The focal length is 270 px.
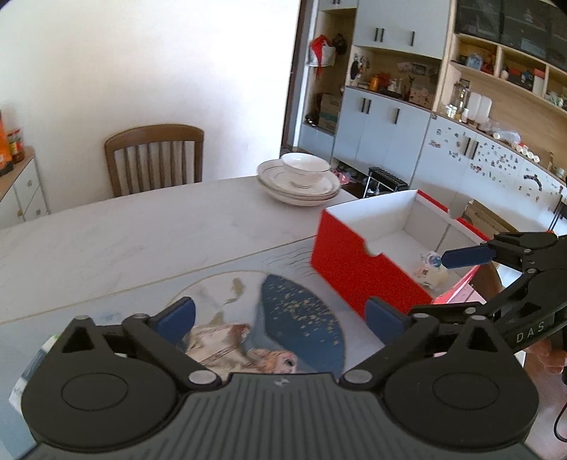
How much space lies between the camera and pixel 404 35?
156.9 cm

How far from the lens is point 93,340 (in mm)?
66

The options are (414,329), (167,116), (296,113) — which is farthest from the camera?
(296,113)

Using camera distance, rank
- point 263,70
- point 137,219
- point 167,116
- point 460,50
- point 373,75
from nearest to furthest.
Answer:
point 137,219
point 167,116
point 263,70
point 460,50
point 373,75

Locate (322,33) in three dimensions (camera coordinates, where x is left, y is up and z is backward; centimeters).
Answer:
(-48.2, 238.6, -242.9)

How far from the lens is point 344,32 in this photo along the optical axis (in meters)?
2.376

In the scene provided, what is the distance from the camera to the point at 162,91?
95.5cm

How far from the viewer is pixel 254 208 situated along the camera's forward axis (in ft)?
1.872

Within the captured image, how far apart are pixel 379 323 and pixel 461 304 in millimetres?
73

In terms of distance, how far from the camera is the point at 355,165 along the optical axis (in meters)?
2.539

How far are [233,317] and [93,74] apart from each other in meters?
1.115

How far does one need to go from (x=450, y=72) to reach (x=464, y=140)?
609mm

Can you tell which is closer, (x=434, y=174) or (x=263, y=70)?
(x=263, y=70)

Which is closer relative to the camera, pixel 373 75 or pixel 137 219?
pixel 137 219

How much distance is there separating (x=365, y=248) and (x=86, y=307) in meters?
0.401

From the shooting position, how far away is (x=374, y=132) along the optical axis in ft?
7.232

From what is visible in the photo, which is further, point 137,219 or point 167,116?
point 167,116

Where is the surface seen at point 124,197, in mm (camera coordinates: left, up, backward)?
(366, 89, -540)

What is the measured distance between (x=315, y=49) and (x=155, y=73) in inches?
90.91

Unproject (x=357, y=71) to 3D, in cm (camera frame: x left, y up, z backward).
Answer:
(-77.2, 168.6, -225.4)

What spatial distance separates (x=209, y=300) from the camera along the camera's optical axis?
0.356m

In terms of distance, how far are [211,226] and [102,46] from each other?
3.186ft

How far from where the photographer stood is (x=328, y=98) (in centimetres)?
258.3
